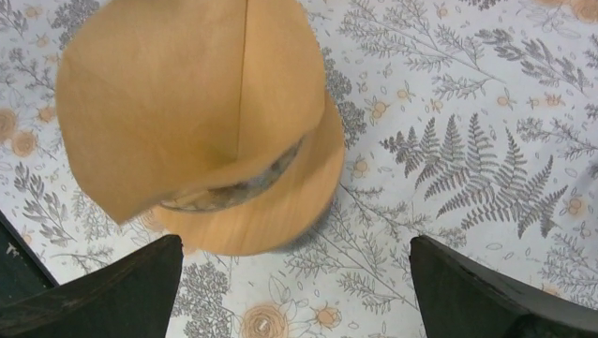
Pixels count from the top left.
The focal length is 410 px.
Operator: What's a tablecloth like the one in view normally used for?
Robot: Covering and protecting a table
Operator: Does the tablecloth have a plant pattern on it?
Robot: Yes, it's printed with ferns and other plants.
Operator: Say how far the spot near [290, 213] is from the point at [171, 213]. Don't use digits.
Robot: seven centimetres
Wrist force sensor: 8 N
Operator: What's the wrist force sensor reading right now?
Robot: 8 N
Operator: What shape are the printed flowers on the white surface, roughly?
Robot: Roughly round
Operator: Which is closest to the camera between the point at [171, 213] and the point at [397, 260]?
Robot: the point at [171, 213]
